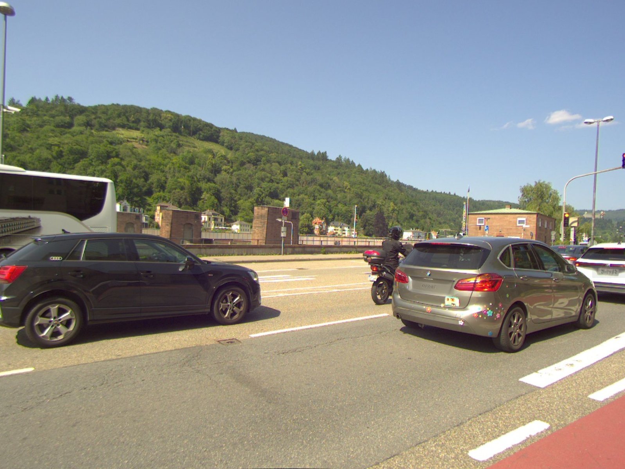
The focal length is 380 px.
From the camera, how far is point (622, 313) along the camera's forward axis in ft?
27.3

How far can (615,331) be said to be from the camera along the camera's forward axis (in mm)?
6603

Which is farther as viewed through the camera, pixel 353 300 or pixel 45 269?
pixel 353 300

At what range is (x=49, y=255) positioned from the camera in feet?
16.5

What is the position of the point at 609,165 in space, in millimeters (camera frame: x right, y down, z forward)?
(17320, -3846, 23515)

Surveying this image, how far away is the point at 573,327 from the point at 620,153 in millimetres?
21567

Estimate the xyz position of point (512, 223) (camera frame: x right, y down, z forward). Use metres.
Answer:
(34.69, -1.75, 69.20)

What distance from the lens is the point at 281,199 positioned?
85.0ft

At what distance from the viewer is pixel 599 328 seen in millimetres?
6874

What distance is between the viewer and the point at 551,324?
7.02 metres

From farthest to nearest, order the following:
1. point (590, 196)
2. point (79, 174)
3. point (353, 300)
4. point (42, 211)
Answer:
point (590, 196)
point (79, 174)
point (42, 211)
point (353, 300)

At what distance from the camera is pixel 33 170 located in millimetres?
12054

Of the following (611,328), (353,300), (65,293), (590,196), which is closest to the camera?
(65,293)

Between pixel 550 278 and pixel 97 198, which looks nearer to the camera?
pixel 550 278

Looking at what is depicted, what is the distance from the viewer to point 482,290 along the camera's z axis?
5197mm

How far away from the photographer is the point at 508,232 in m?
69.6

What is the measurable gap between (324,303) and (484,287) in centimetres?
387

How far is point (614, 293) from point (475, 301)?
851 cm

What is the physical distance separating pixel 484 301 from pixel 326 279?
823cm

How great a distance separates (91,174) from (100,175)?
299 millimetres

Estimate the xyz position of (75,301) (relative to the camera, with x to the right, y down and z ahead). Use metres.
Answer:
(-3.37, 0.91, 5.27)

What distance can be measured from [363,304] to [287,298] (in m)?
1.80
